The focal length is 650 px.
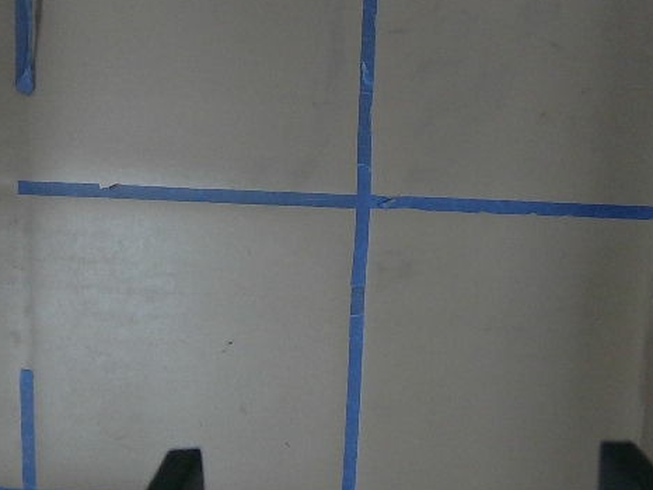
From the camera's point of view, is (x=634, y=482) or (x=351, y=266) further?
(x=351, y=266)

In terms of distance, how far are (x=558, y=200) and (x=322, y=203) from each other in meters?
0.169

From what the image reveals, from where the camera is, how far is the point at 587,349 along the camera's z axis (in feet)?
1.571

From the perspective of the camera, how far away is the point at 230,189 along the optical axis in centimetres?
47.2

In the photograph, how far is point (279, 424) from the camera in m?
0.500

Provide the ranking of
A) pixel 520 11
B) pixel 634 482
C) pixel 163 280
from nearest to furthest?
pixel 634 482 → pixel 520 11 → pixel 163 280

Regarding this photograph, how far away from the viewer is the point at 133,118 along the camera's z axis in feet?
1.531

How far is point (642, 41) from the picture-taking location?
44.1 centimetres

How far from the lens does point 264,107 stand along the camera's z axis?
0.461m

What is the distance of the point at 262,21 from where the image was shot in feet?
1.482

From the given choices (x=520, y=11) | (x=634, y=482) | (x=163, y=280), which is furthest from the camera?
(x=163, y=280)

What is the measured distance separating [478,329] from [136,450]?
0.275 m

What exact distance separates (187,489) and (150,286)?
1.207ft

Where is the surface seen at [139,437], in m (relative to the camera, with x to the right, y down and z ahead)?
(-0.142, 0.147, 0.507)

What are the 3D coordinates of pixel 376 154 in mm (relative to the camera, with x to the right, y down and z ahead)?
(36, -65, 463)

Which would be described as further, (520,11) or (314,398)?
(314,398)

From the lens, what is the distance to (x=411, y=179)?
0.465m

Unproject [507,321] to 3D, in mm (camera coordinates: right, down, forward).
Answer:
(134, 56, 478)

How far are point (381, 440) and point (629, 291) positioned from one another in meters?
0.214

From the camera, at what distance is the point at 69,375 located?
50.1cm

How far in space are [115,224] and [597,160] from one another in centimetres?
35.0

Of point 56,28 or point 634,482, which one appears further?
point 56,28

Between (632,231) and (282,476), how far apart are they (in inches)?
12.56
